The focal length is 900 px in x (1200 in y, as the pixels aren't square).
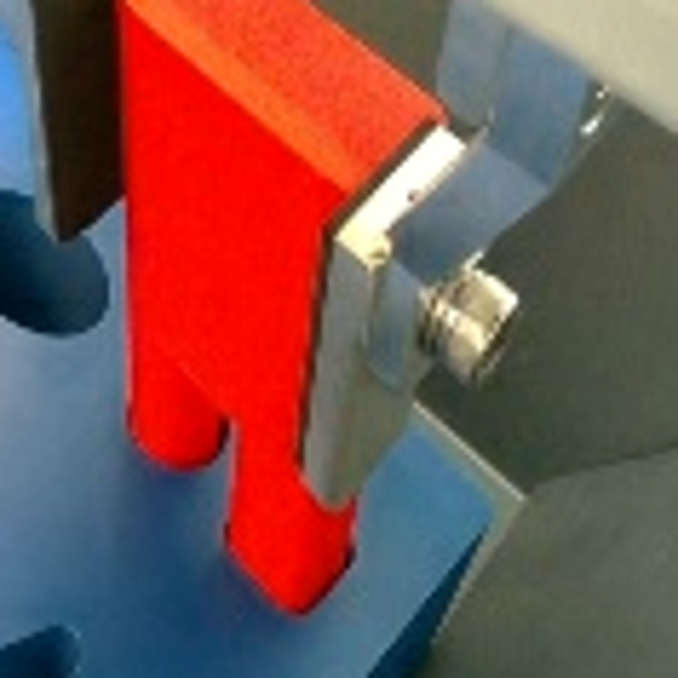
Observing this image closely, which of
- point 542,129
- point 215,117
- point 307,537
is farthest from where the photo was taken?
point 307,537

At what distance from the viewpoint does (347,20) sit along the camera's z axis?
0.281 m

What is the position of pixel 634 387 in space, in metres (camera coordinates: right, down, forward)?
(0.078, 0.011, 0.260)

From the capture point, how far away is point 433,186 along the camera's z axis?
0.107 meters

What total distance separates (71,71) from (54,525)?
7.2cm

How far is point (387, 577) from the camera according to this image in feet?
0.606

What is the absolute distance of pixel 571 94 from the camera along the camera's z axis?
0.302ft

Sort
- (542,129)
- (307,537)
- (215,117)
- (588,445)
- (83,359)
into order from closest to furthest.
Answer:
(542,129)
(215,117)
(307,537)
(83,359)
(588,445)

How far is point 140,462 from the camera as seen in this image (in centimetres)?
18.3

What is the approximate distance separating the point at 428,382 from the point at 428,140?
176mm

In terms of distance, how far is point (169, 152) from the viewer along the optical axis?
0.425 feet

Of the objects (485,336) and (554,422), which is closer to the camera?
(485,336)

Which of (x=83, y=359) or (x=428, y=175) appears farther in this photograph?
(x=83, y=359)

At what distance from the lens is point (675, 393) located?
25.6cm

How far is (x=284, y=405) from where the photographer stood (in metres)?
0.132

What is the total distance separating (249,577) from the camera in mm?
177

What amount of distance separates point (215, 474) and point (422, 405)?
0.113 m

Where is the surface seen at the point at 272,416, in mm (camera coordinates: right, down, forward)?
(-10, 9, 136)

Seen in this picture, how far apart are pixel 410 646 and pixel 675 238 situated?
109 mm

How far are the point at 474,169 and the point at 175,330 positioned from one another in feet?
0.194

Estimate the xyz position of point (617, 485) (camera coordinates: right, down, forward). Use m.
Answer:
(0.075, 0.031, 0.261)

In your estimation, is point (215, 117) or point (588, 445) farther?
point (588, 445)

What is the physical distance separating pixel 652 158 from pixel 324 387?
157mm
